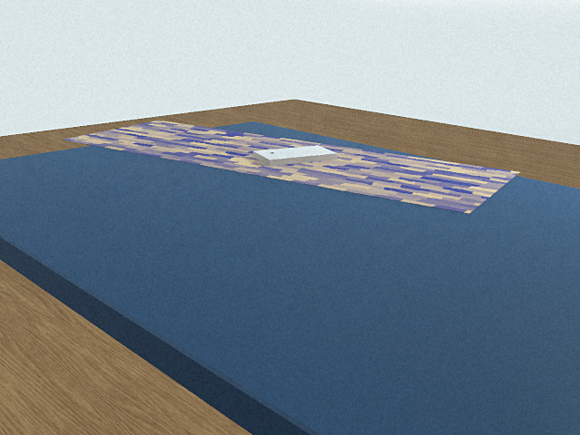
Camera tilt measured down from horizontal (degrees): 18 deg
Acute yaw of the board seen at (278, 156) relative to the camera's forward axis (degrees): 64 deg
